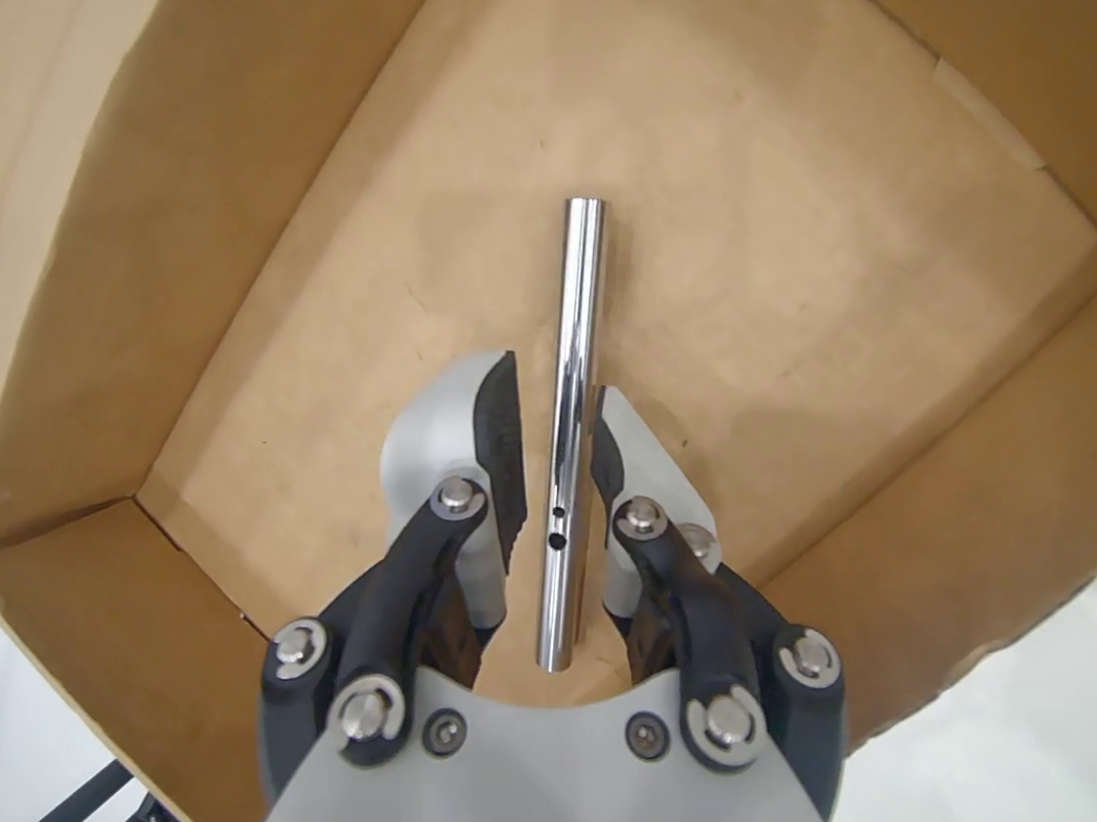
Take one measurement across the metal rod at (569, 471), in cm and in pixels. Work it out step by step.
Physical size ≈ 14.9 cm
Opposite edges: (557, 672), (587, 198)
Size in pixels = √((587 − 557)² + (672 − 198)²) = 475 px
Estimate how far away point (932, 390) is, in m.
0.132
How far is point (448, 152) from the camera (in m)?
0.154
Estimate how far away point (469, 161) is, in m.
0.153
